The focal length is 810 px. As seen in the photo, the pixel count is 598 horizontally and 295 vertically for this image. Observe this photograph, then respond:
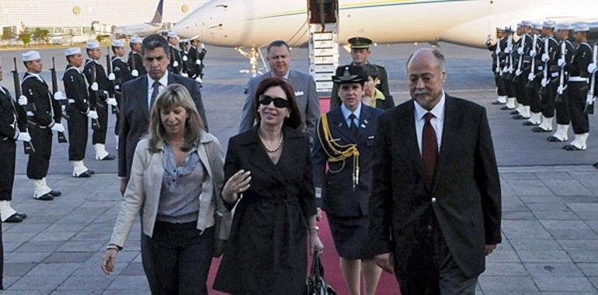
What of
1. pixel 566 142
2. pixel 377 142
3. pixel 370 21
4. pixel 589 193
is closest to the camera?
pixel 377 142

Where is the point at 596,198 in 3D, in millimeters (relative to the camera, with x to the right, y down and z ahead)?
(3334, 569, 9086)

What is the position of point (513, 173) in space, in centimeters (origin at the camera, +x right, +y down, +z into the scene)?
(282, 34, 1066)

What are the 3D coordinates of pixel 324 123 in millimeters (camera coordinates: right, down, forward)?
(170, -165, 5480)

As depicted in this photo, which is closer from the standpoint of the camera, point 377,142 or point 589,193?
point 377,142

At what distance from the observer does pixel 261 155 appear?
4418mm

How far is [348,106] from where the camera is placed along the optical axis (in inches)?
215

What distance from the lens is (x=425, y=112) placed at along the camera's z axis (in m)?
3.97

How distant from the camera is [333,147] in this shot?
5.32 meters

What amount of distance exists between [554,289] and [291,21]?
55.3ft

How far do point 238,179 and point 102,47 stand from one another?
4787 centimetres

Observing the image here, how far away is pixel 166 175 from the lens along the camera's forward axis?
4.53m

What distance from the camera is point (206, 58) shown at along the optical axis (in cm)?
4000

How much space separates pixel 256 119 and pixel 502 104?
1415 centimetres

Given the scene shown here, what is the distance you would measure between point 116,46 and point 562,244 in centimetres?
984

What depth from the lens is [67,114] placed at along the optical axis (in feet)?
38.5

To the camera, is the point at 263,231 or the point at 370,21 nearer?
the point at 263,231

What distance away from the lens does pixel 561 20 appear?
2267 cm

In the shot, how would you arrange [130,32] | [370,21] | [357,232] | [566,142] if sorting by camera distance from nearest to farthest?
1. [357,232]
2. [566,142]
3. [370,21]
4. [130,32]

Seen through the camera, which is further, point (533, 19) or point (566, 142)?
point (533, 19)

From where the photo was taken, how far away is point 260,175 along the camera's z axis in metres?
4.37

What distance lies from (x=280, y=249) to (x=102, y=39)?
5448cm

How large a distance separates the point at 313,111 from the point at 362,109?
102cm
